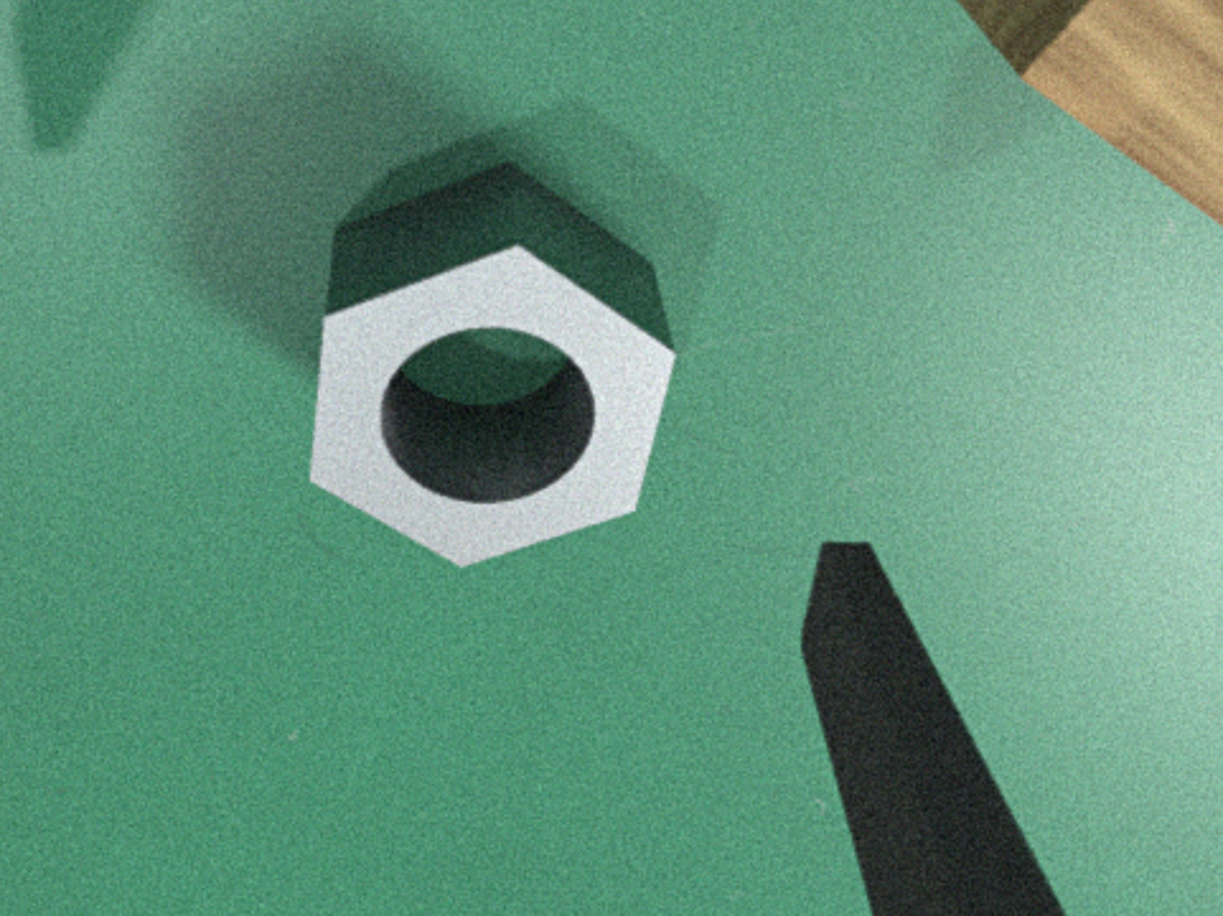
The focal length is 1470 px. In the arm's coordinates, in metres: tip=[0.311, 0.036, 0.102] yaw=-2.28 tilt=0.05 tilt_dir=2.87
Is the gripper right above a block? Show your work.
Block: at (1140, 6)
Going straight down, the gripper lands at: (332, 365)
Gap right in the image ≈ 0.070 m
Gap up in the image ≈ 0.047 m
Image right, in the arm's axes = (cos(yaw), sin(yaw)) = (cos(-2.28), sin(-2.28)) = (-0.651, -0.759)
Image up, in the arm's axes = (-sin(yaw), cos(yaw)) = (0.759, -0.651)
Move = gap right · image right + gap up · image up = 0.070 · (-0.651, -0.759) + 0.047 · (0.759, -0.651) = (-0.010, -0.084) m
New position = tip + move = (0.311, 0.036) + (-0.010, -0.084) = (0.301, -0.048) m
Distance to move = √((-0.010)² + (-0.084)²) = 0.085 m
Lined up (within 0.02 m)? 0.085 ≥ 0.02, so no
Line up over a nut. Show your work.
Nut: at (502, 449)
Going straight down, the gripper lands at: (332, 365)
Gap right in the image ≈ 0.021 m
Gap up in the image ≈ -0.019 m
Image right, in the arm's axes = (cos(yaw), sin(yaw)) = (cos(-2.28), sin(-2.28)) = (-0.651, -0.759)
Image up, in the arm's axes = (-sin(yaw), cos(yaw)) = (0.759, -0.651)
Move = gap right · image right + gap up · image up = 0.021 · (-0.651, -0.759) + (-0.019) · (0.759, -0.651) = (-0.028, -0.004) m
New position = tip + move = (0.311, 0.036) + (-0.028, -0.004) = (0.283, 0.032) m
Distance to move = √((-0.028)² + (-0.004)²) = 0.028 m
Lined up to begin with (within 0.02 m)? 0.028 ≥ 0.02, so no
